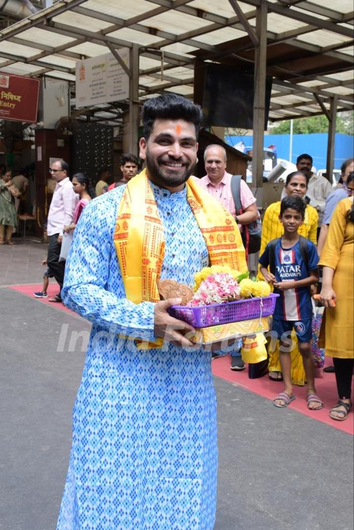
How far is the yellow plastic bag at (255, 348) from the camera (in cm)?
210.4
